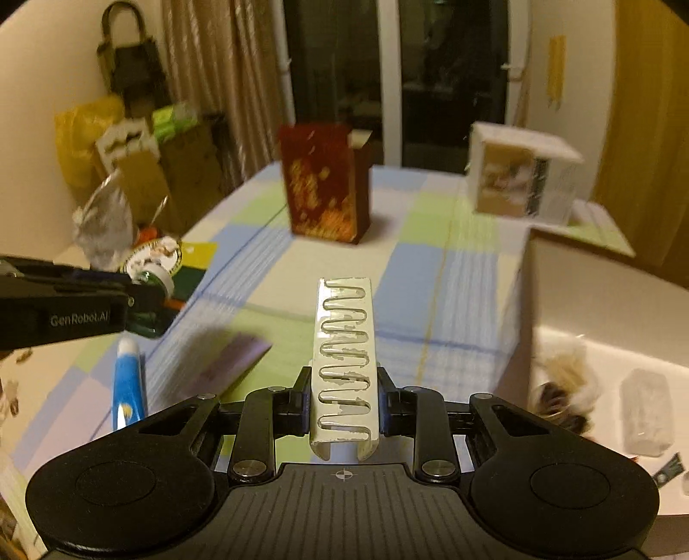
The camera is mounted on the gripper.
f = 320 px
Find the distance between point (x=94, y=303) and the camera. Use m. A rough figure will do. about 0.11 m
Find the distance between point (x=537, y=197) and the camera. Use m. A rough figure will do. about 0.46 m
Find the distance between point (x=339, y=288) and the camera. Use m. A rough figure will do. about 0.15 m
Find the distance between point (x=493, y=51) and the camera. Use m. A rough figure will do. about 1.11 m
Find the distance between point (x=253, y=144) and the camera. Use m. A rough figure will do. about 1.51 m
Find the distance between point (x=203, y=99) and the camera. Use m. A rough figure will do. about 1.52 m
